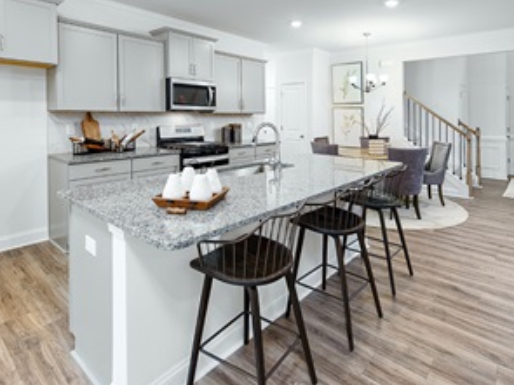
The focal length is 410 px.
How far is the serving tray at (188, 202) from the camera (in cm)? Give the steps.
Endpoints: (152, 200), (228, 192)
Real span ≈ 34.4 cm
Apparent span = sqrt((228 - 152)^2 + (200 - 192)^2) = 76 px
Depth = focal length * real span / apparent span = 410 * 34.4 / 76 = 185.6 cm
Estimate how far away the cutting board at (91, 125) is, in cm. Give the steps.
Endpoints: (89, 111), (92, 139)
Real span ≈ 29.6 cm
Apparent span = sqrt((92 - 89)^2 + (139 - 111)^2) = 28 px
Depth = focal length * real span / apparent span = 410 * 29.6 / 28 = 433.4 cm
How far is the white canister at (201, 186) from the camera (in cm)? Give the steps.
Endpoints: (200, 173), (200, 202)
Real span ≈ 12.7 cm
Apparent span = 202 - 173 = 29 px
Depth = focal length * real span / apparent span = 410 * 12.7 / 29 = 179.6 cm
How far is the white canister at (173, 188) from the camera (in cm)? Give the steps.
Endpoints: (174, 173), (174, 200)
Real span ≈ 12.1 cm
Apparent span = 200 - 173 = 27 px
Depth = focal length * real span / apparent span = 410 * 12.1 / 27 = 183.7 cm
